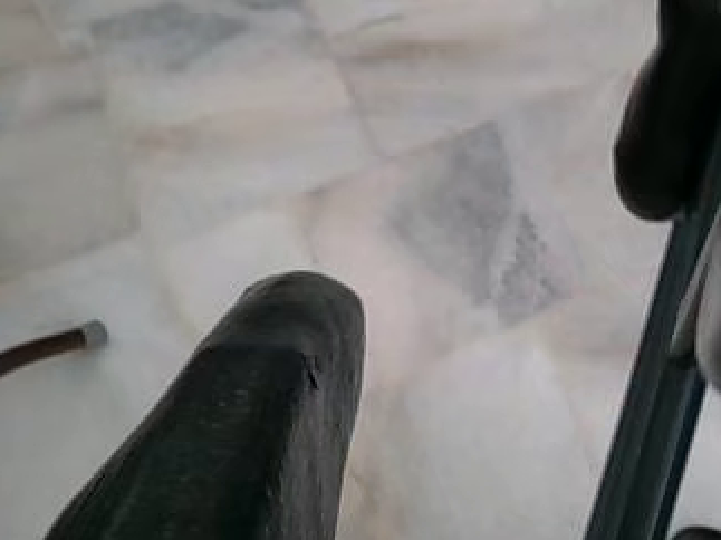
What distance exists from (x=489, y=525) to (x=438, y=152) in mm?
424

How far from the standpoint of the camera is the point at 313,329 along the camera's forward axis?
84mm

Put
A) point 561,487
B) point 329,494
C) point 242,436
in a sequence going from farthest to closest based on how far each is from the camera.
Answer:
1. point 561,487
2. point 329,494
3. point 242,436

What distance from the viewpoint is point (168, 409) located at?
0.07 meters

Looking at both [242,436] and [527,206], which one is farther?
[527,206]

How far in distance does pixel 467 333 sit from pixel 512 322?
0.05 m

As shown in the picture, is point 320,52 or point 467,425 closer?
point 467,425

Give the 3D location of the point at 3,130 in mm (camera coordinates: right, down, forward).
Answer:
(-411, -164, 1137)

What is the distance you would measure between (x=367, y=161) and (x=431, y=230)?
120 millimetres

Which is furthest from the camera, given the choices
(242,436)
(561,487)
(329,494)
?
(561,487)

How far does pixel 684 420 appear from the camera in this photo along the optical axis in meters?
0.11

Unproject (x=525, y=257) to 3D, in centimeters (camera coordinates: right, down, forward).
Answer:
(17.6, -1.3, 95.6)

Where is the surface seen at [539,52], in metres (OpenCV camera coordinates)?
(0.217, -0.265, 1.085)

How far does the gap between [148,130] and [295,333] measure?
42.01 inches

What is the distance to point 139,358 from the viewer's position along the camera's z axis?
964 millimetres

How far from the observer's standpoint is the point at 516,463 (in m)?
0.85

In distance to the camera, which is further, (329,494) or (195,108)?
(195,108)

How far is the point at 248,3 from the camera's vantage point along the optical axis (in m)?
1.19

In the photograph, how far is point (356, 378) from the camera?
10.1 cm

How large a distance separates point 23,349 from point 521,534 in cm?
48.6

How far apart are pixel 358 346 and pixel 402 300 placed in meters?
0.85

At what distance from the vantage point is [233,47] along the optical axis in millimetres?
1155

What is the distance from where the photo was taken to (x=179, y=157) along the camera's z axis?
1.08m
